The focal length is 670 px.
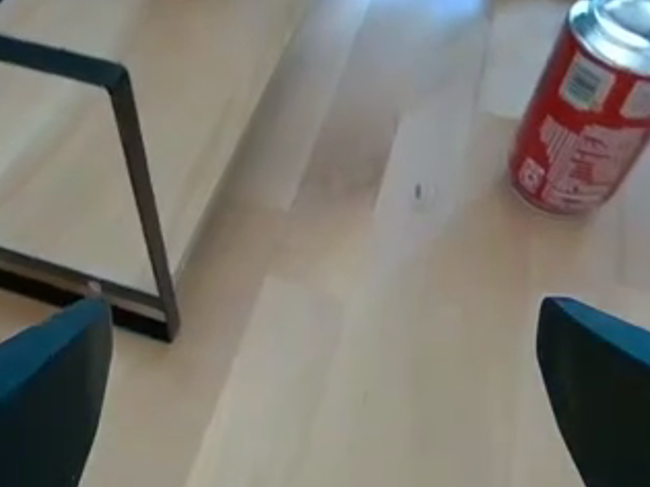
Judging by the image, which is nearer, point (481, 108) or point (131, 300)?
point (131, 300)

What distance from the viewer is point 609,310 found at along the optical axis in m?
0.380

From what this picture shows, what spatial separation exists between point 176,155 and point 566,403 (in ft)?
0.952

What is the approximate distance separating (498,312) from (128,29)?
283 mm

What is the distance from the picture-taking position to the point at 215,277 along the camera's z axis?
0.368 metres

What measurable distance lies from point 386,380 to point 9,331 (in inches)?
7.76

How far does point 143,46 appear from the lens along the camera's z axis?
0.407 meters

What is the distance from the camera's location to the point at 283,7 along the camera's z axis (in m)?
0.442

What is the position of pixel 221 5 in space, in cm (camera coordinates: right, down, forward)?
(-7.0, -16.1, 43.8)

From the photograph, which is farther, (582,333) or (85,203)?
(85,203)

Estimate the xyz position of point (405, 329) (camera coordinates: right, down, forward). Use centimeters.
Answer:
(4.1, 4.5, 36.2)

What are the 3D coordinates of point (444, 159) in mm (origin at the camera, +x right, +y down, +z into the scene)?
(75, -54, 435)

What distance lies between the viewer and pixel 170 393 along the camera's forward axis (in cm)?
32.8

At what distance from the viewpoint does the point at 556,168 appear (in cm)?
38.0

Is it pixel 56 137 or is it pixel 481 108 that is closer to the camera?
pixel 56 137

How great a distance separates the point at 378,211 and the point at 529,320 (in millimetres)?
103

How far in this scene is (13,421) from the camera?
0.071 meters

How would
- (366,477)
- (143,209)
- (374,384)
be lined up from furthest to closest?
1. (374,384)
2. (366,477)
3. (143,209)

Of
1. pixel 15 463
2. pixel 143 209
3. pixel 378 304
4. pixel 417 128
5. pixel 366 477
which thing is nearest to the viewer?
pixel 15 463

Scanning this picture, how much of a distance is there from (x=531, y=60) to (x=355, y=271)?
0.234 meters

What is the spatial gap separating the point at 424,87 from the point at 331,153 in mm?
94

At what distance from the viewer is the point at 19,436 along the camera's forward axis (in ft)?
0.241

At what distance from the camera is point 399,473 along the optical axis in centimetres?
31.8
